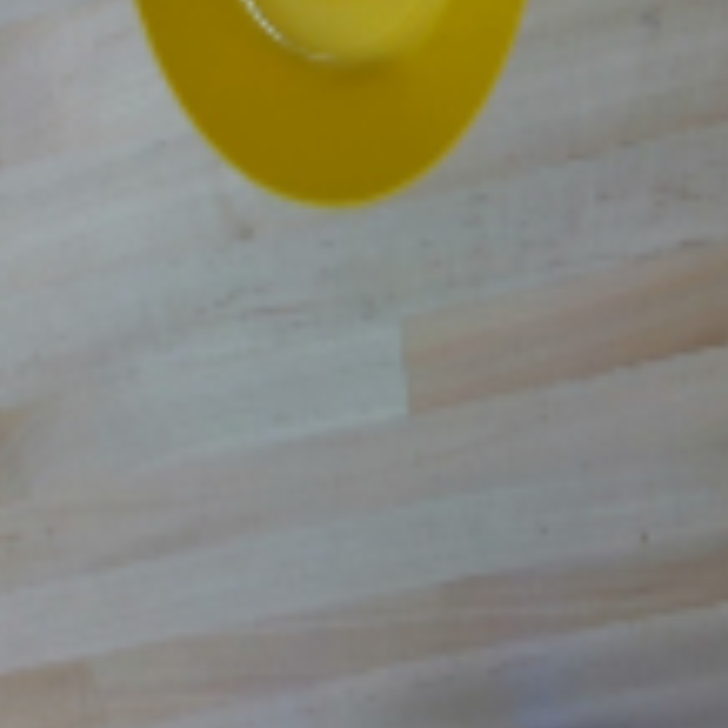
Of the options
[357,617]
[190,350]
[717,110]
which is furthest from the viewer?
[357,617]

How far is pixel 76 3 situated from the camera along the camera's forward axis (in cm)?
27.6

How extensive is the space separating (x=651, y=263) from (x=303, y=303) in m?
0.134

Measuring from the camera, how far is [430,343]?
1.087 feet

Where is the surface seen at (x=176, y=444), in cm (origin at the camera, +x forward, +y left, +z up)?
(35.3, 8.0, -2.6)

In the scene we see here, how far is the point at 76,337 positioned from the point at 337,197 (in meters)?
0.133

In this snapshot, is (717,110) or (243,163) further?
(717,110)

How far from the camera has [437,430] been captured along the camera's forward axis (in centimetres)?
35.0

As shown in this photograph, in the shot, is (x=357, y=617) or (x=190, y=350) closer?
(x=190, y=350)

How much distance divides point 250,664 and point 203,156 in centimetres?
20.0

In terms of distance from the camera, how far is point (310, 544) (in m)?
0.376

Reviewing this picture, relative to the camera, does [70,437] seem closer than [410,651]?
Yes

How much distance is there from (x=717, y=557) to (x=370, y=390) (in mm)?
173

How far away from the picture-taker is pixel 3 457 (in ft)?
1.166

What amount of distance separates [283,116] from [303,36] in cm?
2.4

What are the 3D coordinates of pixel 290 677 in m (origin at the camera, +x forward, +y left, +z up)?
(0.413, 0.037, -0.117)

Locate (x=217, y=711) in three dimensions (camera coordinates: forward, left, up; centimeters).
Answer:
(42.3, 7.5, -13.2)

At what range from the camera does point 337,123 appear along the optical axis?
0.272 metres

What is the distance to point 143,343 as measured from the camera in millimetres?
332

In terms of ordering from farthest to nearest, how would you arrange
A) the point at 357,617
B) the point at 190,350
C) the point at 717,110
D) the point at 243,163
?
the point at 357,617 → the point at 190,350 → the point at 717,110 → the point at 243,163

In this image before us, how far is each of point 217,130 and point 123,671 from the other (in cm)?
23.9

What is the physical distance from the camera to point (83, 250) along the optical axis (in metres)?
0.314

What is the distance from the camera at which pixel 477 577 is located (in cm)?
38.5
